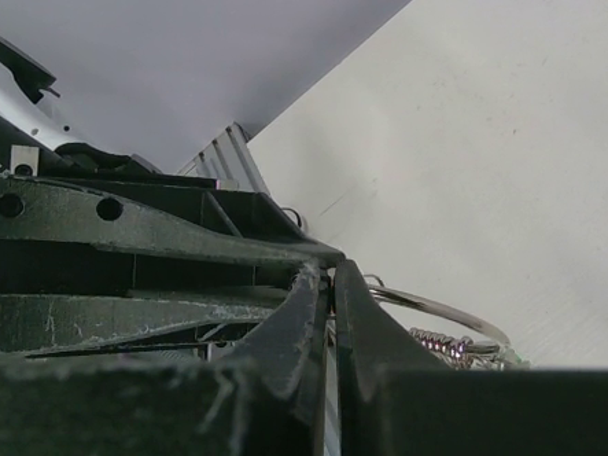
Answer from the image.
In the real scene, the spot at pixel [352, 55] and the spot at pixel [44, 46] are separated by 0.40 m, point to point.
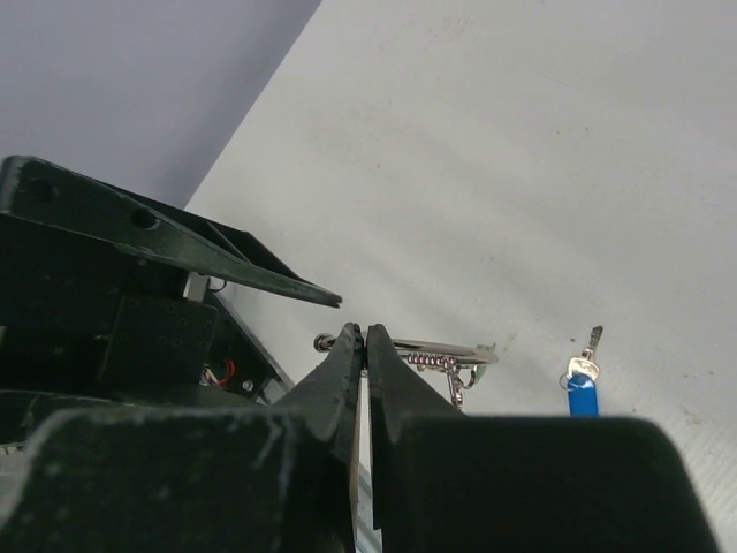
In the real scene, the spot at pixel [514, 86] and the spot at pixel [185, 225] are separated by 0.42 m, point to point.
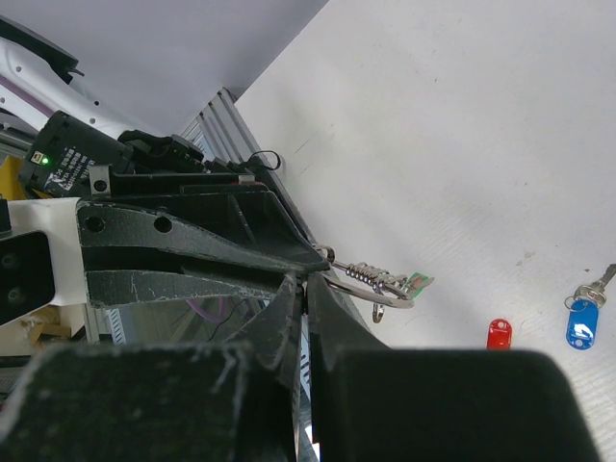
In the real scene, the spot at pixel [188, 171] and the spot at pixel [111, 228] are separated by 0.15 m, point to point.
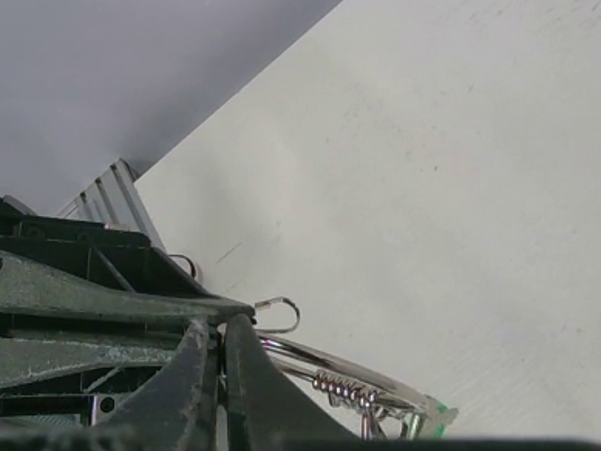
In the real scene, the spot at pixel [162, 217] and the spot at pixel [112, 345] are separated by 0.57 m, point to point.
